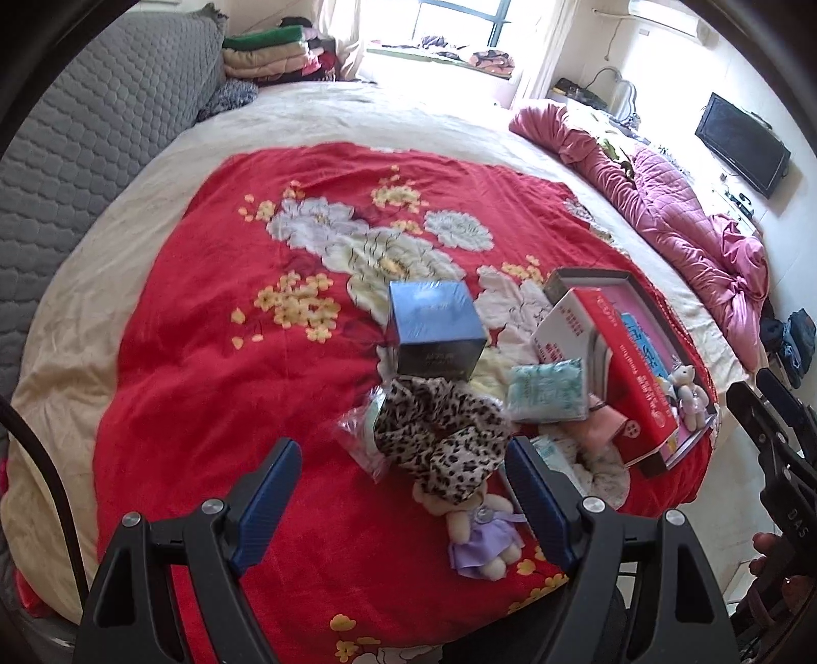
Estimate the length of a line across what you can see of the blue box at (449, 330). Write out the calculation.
Actual size: about 7.7 cm
Edges: (394, 332), (485, 330)
Size in the image = sqrt((485 - 394)^2 + (332 - 330)^2) = 91 px
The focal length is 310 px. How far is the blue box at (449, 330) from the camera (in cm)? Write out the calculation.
Depth = focal length * actual size / size in the image = 310 * 7.7 / 91 = 26.2 cm
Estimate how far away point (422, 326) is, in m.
0.256
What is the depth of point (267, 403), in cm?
24.5
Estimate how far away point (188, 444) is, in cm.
21.0
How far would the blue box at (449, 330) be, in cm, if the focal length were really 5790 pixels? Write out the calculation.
Depth = focal length * actual size / size in the image = 5790 * 7.7 / 91 = 489.9 cm
